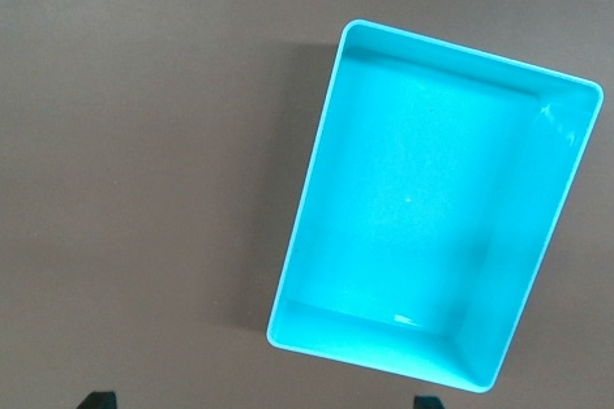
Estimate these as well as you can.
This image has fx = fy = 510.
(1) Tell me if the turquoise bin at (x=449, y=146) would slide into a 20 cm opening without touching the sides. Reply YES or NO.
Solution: NO
